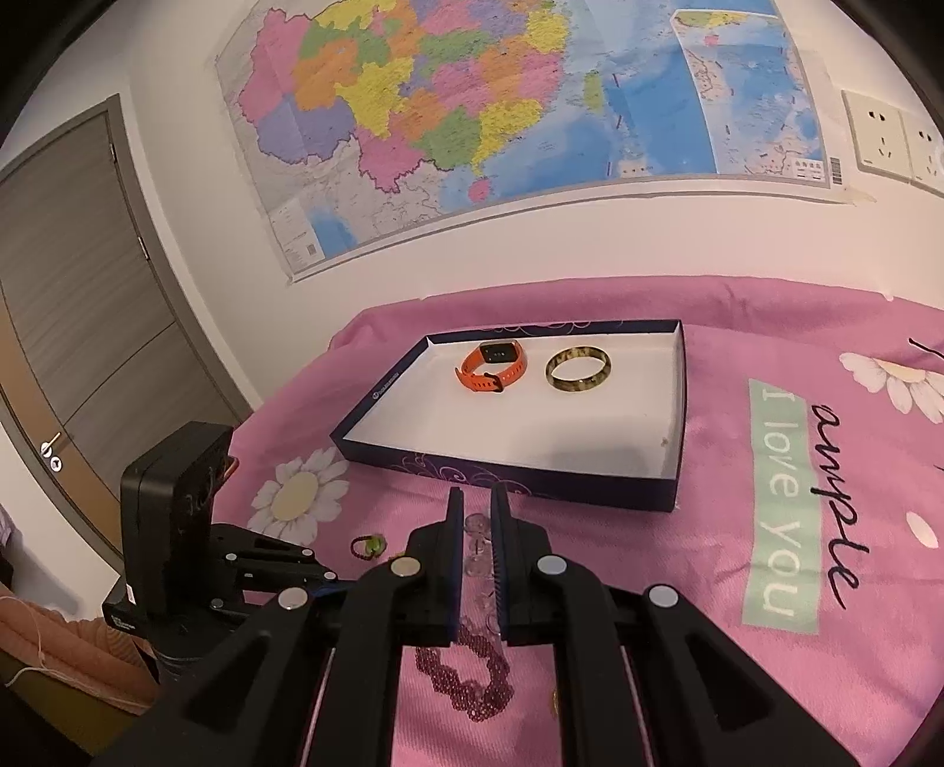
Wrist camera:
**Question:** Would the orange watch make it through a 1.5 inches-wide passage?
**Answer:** no

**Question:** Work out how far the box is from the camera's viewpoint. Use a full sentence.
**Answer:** The photo places the box at a depth of 9.9 inches.

